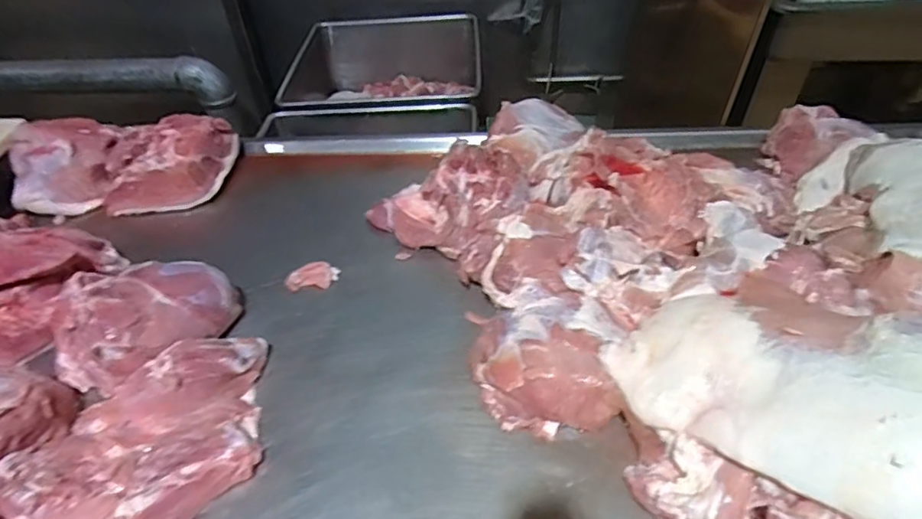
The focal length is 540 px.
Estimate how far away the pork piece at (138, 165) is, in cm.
108.4
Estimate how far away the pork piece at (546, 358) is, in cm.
74.2
